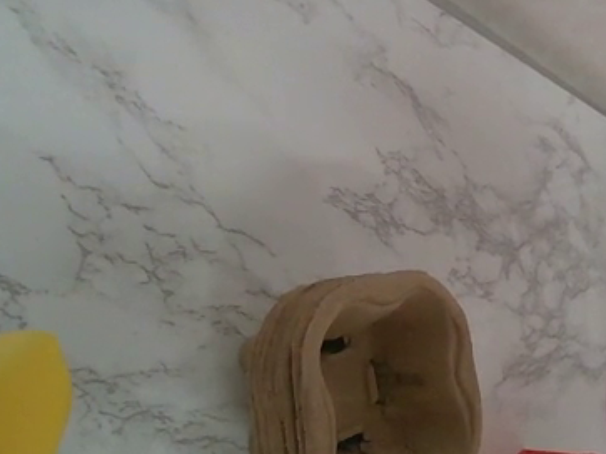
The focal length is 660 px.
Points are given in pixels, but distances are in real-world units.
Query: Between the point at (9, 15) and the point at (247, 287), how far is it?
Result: As the crow flies, the point at (247, 287) to the point at (9, 15) is 6.3 inches.
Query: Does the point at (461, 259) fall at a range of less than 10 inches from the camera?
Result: no
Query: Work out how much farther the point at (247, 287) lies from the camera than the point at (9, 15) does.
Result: The camera's distance to the point at (247, 287) is greater than its distance to the point at (9, 15) by 2.4 inches.
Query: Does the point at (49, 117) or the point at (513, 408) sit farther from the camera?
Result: Between the point at (49, 117) and the point at (513, 408), the object deeper in the scene is the point at (513, 408).
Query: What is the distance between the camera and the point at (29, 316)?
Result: Along the camera's viewing axis, the point at (29, 316) is 10.7 inches out.
